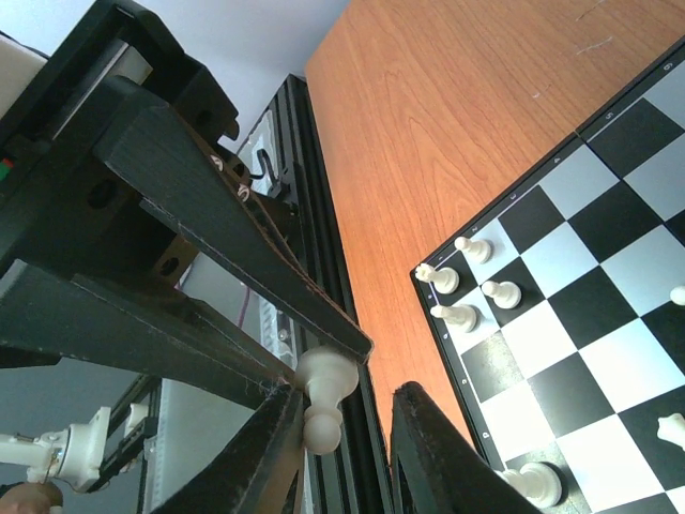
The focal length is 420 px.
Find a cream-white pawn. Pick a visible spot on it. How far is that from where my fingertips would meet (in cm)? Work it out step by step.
Where the fingertips would meet: at (347, 405), depth ≈ 9.5 cm
Cream-white pawn: at (445, 278), depth ≈ 27.4 cm
Forward = object depth - fingertip depth = 27.4 - 9.5 = 17.9 cm
Right of the fingertips ≈ 6.6 cm
Down from the fingertips ≈ -1.9 cm
Straight-line distance = √(forward² + right² + down²) = √(17.9² + 6.6² + (-1.9)²) = 19.2 cm
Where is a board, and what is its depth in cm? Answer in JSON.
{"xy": [564, 377], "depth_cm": 20.7}
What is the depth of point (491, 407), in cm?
23.4
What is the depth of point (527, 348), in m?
0.227
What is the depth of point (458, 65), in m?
0.357
